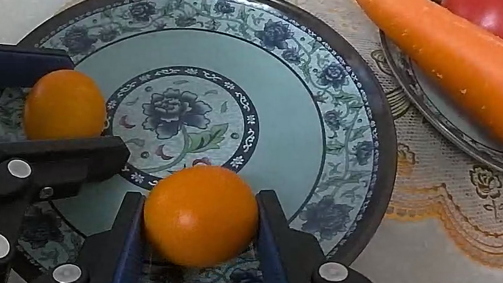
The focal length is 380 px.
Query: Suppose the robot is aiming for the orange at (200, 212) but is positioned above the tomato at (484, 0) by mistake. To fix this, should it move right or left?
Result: left
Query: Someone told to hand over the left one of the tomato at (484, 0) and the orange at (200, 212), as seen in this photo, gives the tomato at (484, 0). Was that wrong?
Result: yes
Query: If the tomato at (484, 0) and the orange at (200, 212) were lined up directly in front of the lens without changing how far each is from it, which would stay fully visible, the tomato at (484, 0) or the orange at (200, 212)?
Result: the orange
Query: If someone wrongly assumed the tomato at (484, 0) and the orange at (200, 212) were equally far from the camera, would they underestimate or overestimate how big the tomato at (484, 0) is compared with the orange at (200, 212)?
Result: underestimate
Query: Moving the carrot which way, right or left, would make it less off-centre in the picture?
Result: left
